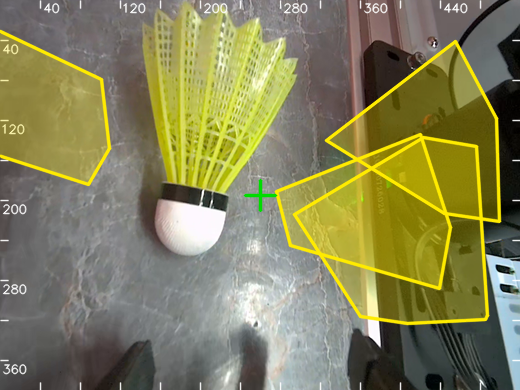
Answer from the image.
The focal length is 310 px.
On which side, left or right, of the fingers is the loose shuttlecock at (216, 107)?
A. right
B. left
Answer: B
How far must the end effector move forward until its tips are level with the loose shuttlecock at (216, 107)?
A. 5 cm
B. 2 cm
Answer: A
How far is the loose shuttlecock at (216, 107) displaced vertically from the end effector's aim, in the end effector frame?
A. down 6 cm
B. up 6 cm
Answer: B
